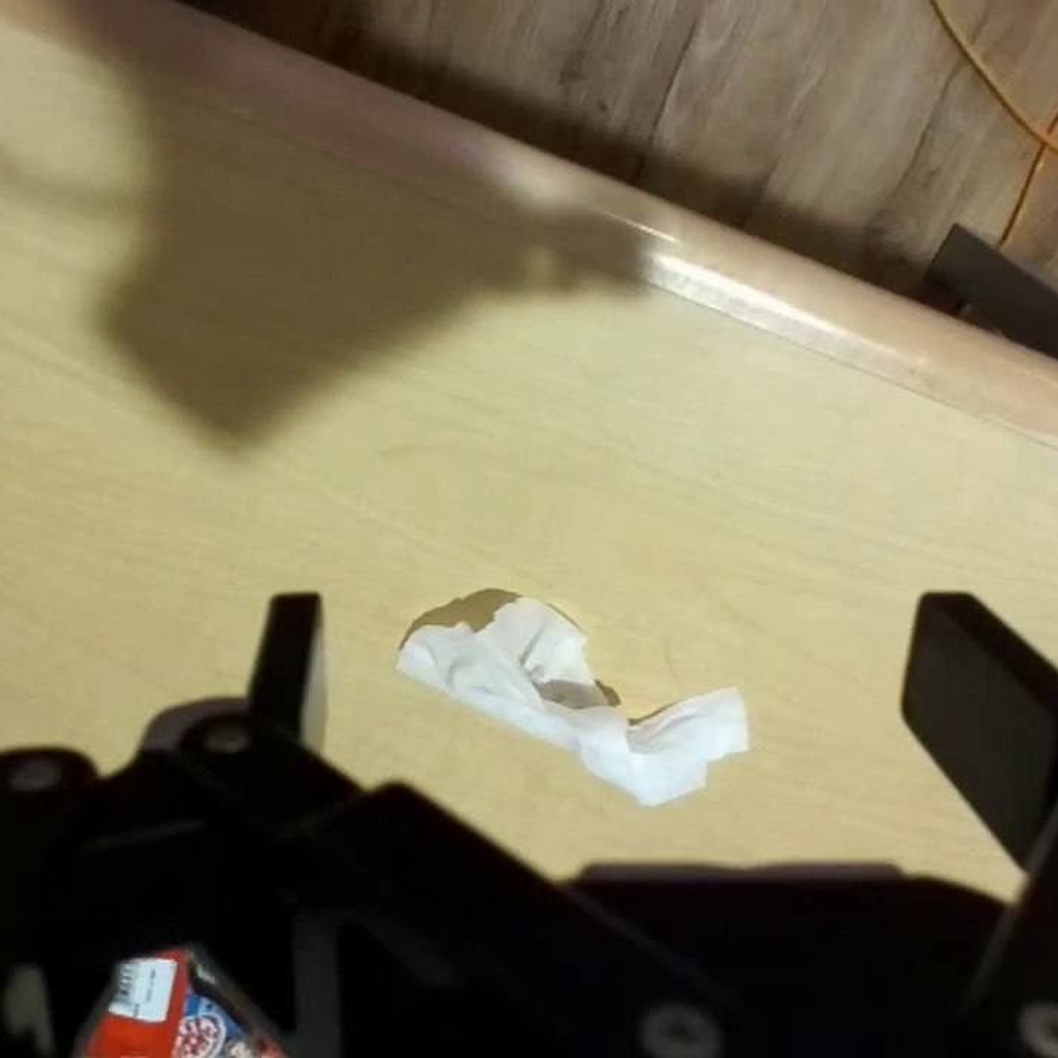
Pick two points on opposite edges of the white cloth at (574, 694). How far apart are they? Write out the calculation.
Actual size ≈ 14.7 cm
Edge pixels: (422, 625), (717, 760)
Apparent size = √((717 - 422)² + (760 - 625)²) = 324 px
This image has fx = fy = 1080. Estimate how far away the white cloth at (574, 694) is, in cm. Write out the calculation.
Distance = focal length · actual size / apparent size = 1080 · 14.7 / 324 = 49.0 cm
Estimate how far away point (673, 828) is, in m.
0.52
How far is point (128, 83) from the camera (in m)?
0.40
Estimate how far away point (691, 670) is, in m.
0.47
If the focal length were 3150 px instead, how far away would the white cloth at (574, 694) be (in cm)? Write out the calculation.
Distance = focal length · actual size / apparent size = 3150 · 14.7 / 324 = 142.9 cm
